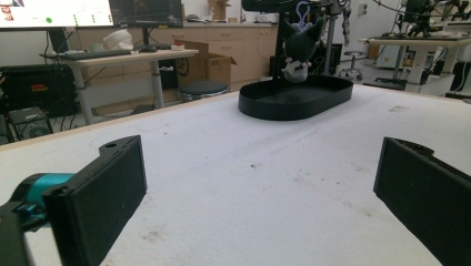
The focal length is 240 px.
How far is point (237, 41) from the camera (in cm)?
299.3
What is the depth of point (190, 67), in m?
2.402
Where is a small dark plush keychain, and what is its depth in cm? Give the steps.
Pixel: (301, 33)
Opposite edges: (283, 37), (316, 47)
Apparent span = sqrt((316 - 283)**2 + (47 - 37)**2) = 34 px
True span ~ 7.1 cm
Distance from the camera = focal length * true span / apparent span = 240 * 7.1 / 34 = 50.1 cm
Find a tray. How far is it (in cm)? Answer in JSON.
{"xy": [288, 105], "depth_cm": 38.8}
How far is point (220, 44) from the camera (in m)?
2.856
